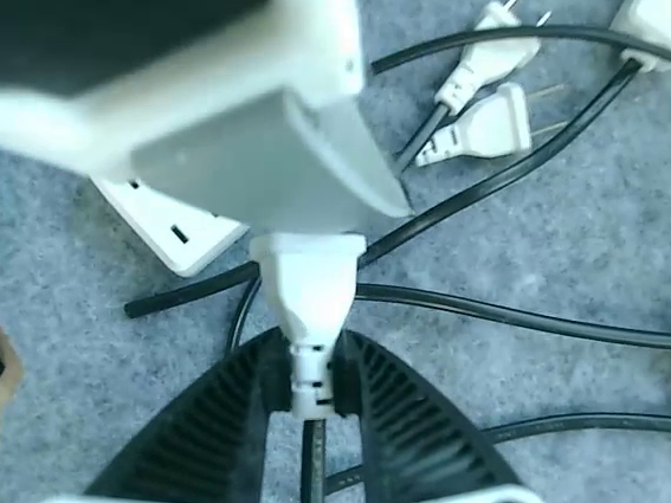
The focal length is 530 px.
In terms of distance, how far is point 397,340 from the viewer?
0.18 metres

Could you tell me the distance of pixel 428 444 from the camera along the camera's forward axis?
0.298 ft

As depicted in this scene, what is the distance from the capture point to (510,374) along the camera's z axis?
6.99 inches

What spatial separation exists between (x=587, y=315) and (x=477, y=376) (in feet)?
0.14

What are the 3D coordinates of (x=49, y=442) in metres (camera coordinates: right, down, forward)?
(-0.087, 0.058, 0.167)

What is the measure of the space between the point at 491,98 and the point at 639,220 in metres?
0.07

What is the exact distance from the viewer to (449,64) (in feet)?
0.63

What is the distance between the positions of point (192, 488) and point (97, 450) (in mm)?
103

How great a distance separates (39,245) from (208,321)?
0.193 feet

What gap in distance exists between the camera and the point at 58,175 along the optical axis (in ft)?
0.58

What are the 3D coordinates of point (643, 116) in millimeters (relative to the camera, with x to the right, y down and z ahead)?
(112, -49, 191)

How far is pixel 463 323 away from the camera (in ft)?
0.59

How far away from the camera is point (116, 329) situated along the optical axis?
17.2 centimetres

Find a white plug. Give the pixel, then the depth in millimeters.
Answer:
(307, 298), 110 millimeters

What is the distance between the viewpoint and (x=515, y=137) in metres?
0.18
